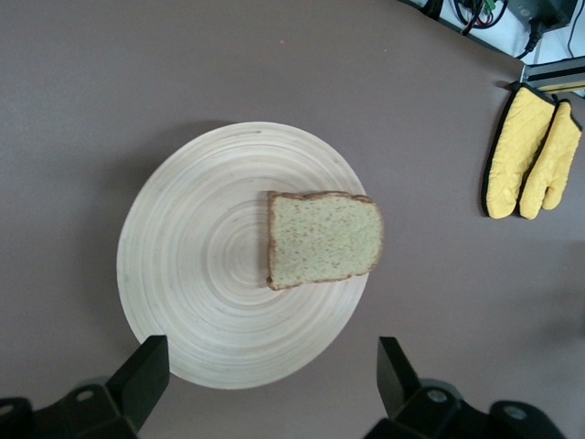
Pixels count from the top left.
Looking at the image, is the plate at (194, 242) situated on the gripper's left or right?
left
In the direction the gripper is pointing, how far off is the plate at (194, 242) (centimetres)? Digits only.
21.6
